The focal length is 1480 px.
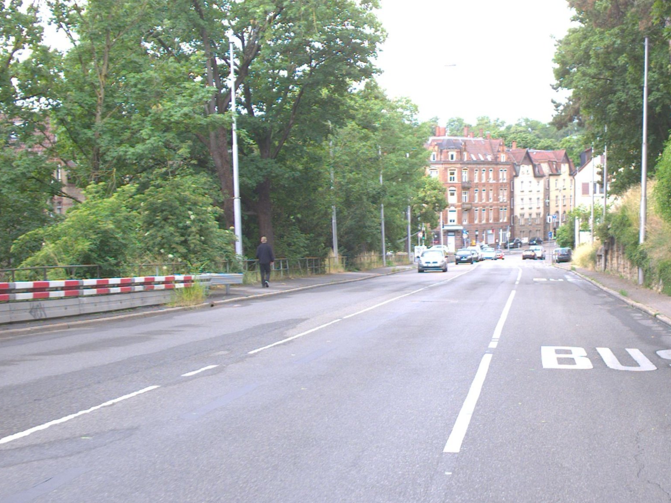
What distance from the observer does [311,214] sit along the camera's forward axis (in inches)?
2903

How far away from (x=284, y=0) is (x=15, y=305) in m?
31.1

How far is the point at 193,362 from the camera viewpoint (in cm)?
1860

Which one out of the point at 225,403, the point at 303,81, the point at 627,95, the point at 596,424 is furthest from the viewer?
the point at 627,95

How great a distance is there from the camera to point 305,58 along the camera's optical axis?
63199 mm

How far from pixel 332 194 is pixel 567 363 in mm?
56565

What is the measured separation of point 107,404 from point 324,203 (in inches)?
2321

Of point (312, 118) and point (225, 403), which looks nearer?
point (225, 403)

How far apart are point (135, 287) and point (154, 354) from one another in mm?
13013

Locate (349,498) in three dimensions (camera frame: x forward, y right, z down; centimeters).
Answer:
(879, 8, 145)

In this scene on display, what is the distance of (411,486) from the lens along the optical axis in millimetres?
9325

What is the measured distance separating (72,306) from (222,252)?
19.6 meters

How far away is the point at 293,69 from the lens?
64171 mm

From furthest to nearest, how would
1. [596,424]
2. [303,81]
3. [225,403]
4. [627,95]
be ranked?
[627,95], [303,81], [225,403], [596,424]

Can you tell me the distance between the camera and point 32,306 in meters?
26.3

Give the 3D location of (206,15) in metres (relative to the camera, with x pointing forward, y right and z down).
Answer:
(55.42, -4.80, -8.77)

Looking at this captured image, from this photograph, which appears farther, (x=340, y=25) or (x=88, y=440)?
(x=340, y=25)

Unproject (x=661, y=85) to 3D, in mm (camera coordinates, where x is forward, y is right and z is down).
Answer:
(69117, 15203, -7679)

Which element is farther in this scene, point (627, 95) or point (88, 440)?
point (627, 95)

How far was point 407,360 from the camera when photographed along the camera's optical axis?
19.4 m

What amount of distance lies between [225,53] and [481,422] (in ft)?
151

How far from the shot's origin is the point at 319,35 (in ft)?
199

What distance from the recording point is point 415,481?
953 centimetres
